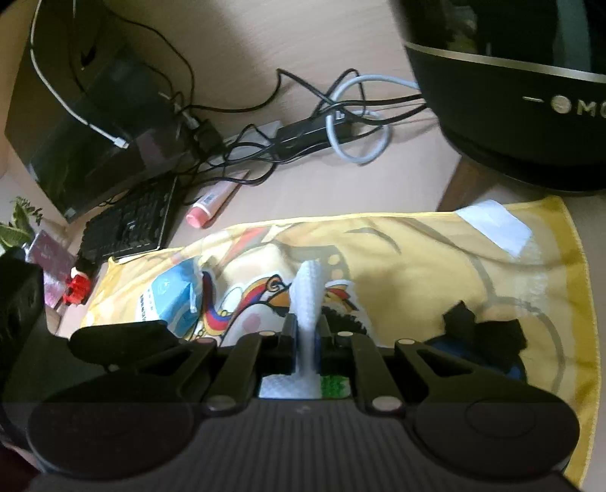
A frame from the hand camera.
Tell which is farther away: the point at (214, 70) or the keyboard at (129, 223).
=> The keyboard at (129, 223)
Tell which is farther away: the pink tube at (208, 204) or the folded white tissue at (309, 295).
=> The pink tube
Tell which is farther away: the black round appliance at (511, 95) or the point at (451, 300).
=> The point at (451, 300)
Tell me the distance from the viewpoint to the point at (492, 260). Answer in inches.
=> 7.1 in
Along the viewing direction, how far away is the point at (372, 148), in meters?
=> 0.328 m
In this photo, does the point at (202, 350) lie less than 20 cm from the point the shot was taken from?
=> Yes
